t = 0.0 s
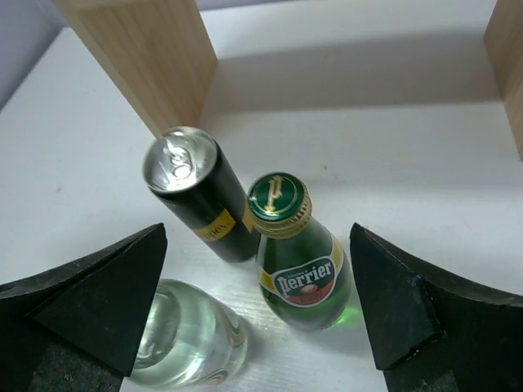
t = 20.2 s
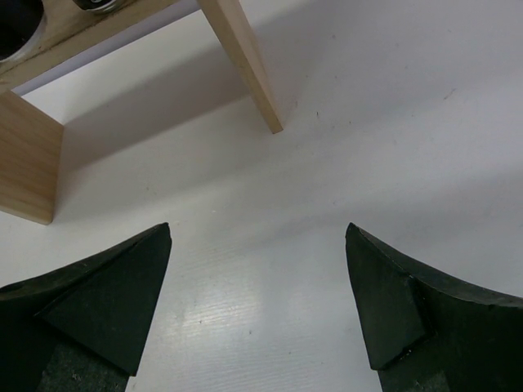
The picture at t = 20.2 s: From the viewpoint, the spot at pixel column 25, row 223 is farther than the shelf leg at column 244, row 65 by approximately eight inches.
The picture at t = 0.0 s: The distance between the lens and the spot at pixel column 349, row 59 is seventeen inches.
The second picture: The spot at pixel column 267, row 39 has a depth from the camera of nineteen inches.
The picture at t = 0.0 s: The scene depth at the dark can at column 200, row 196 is eight inches.
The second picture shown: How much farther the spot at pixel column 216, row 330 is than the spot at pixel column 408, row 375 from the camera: ten inches.
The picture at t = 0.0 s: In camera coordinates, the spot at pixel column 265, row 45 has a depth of nineteen inches.
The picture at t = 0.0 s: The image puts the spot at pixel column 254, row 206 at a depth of five inches.
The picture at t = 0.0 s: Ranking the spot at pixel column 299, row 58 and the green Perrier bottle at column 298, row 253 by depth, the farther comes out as the spot at pixel column 299, row 58.
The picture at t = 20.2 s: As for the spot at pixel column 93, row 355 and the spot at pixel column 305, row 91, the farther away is the spot at pixel column 305, row 91.
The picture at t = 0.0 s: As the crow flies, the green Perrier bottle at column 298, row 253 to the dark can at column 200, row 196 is three inches.
